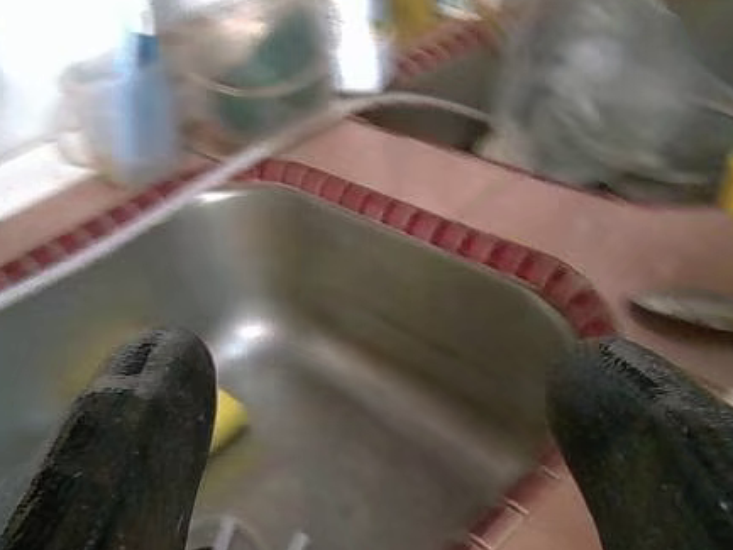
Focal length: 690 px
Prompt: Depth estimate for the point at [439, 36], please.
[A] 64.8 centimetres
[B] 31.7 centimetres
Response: A

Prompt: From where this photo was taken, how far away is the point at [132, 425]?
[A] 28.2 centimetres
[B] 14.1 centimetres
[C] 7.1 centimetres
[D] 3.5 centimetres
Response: C

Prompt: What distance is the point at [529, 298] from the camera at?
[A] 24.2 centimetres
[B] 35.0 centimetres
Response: B

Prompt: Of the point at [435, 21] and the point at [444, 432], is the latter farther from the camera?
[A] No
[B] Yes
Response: A

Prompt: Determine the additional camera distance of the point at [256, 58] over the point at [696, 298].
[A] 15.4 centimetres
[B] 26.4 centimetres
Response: A

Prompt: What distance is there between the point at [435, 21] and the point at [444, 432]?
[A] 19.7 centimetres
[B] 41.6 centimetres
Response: B

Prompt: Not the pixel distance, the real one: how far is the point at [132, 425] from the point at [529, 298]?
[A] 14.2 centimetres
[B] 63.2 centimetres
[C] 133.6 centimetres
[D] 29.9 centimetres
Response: D

